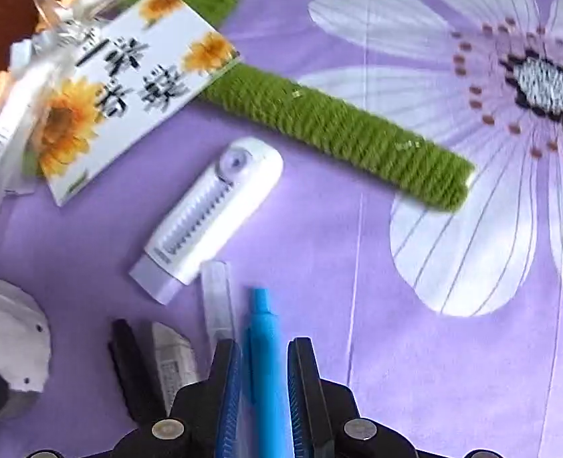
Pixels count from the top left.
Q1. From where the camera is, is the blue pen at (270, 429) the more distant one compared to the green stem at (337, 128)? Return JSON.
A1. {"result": false}

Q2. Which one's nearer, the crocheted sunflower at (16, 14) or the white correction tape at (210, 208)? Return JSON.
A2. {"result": "white correction tape"}

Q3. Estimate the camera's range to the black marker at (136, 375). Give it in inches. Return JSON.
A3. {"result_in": 5.8}

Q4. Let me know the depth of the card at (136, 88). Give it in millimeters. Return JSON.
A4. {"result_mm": 180}

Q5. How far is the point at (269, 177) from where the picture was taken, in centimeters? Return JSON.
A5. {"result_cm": 16.7}

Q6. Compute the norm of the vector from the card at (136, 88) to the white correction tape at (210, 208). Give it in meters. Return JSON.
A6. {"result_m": 0.074}

